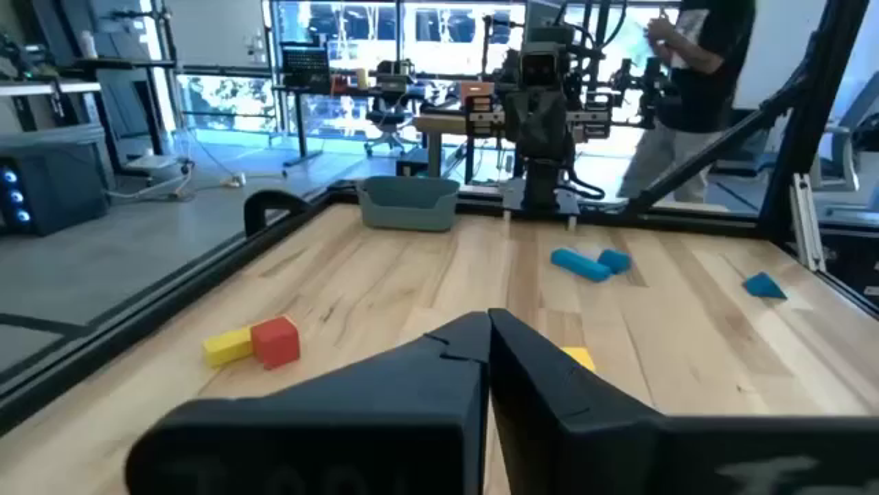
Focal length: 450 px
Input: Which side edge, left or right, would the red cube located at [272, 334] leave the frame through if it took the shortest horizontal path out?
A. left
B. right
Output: A
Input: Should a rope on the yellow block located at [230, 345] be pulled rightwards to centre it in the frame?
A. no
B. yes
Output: B
